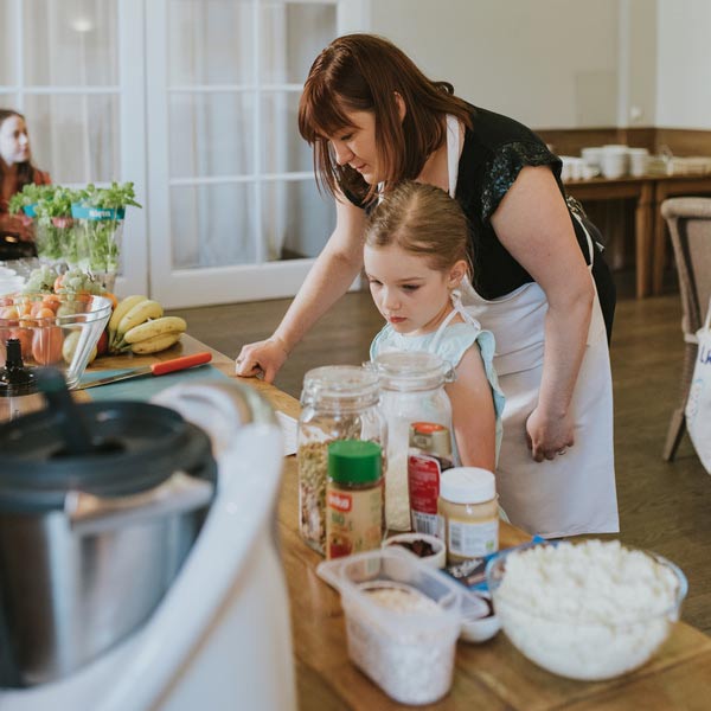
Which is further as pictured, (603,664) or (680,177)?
(680,177)

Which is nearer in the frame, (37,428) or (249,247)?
(37,428)

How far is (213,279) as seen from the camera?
6789 millimetres

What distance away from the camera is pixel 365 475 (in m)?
1.19

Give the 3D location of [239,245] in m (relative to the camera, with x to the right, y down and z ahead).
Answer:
(-0.76, -0.72, 6.94)

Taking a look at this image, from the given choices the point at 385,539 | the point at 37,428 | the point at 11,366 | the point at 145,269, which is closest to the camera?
the point at 37,428

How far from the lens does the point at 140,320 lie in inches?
95.7

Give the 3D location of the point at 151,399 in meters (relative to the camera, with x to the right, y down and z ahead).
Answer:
(-0.18, 0.04, 0.94)

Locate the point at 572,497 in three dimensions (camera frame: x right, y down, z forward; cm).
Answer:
(46, 30, 225)

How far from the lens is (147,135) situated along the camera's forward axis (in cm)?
643

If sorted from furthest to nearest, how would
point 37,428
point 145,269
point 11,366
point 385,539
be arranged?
point 145,269
point 11,366
point 385,539
point 37,428

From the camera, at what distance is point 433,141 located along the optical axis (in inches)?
76.9

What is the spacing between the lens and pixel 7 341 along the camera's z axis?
2031 mm

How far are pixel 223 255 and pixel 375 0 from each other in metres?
1.90

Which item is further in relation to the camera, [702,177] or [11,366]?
[702,177]

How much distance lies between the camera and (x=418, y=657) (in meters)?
0.97

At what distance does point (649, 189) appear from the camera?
7176mm

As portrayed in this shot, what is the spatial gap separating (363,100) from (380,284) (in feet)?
1.07

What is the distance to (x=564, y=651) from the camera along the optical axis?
99 cm

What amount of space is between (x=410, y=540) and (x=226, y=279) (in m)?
5.70

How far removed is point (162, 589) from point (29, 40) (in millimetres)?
5832

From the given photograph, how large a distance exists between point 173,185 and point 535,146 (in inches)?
194

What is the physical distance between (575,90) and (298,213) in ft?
7.38
